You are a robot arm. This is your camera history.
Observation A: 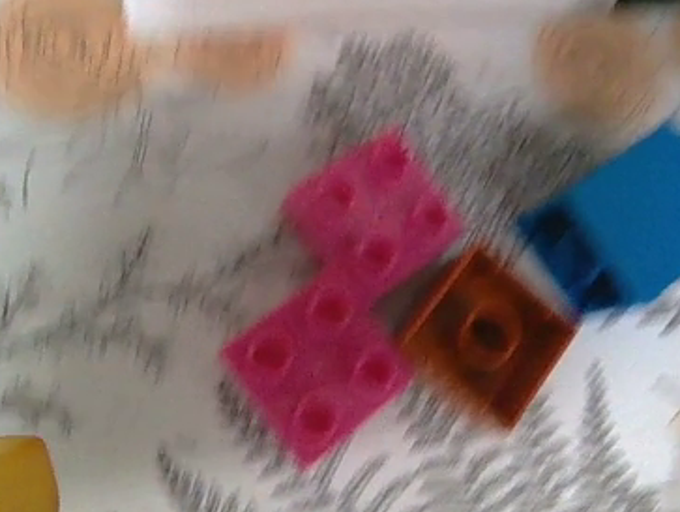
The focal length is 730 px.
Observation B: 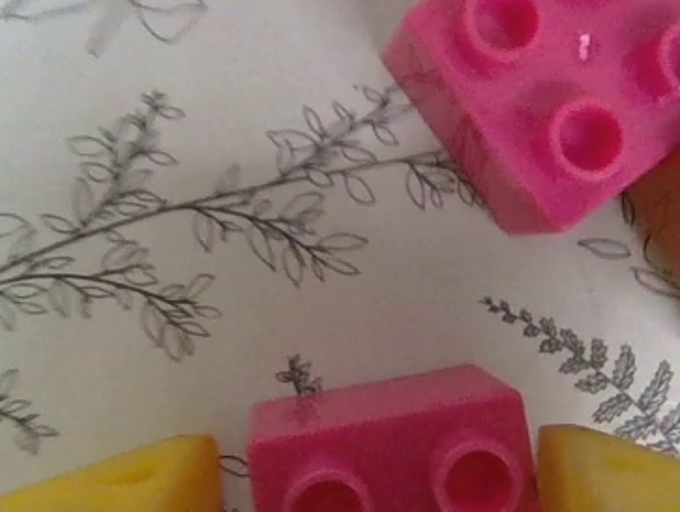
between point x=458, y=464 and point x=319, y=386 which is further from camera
point x=319, y=386

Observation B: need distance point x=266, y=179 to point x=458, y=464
about 4cm

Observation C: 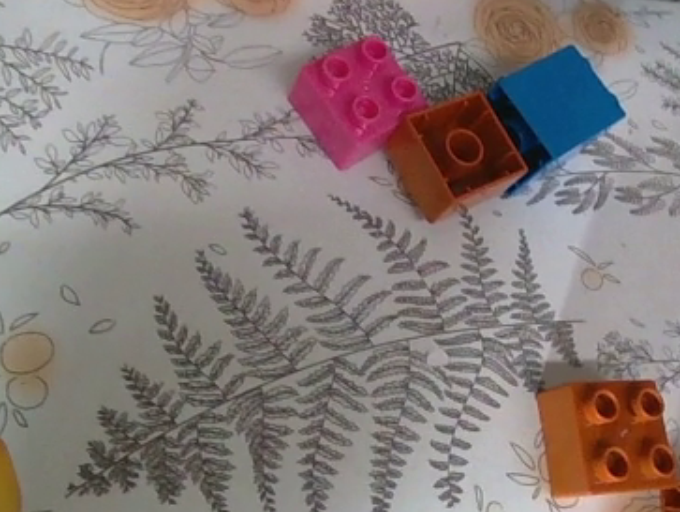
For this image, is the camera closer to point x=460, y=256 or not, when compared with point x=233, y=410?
nope

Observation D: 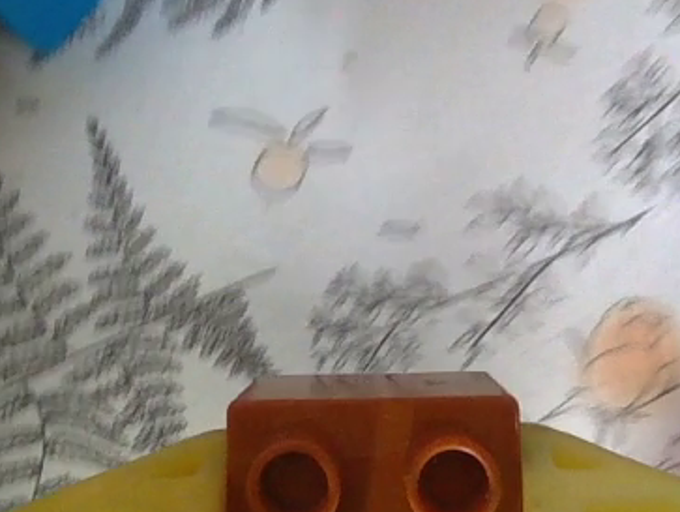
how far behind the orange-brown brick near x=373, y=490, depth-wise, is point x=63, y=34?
about 4cm

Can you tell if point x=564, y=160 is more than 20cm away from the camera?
nope

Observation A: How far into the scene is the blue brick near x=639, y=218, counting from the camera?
about 17cm

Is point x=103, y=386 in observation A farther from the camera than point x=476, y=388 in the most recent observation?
yep

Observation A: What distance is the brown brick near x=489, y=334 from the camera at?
about 17cm

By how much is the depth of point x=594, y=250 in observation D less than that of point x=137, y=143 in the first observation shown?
6cm

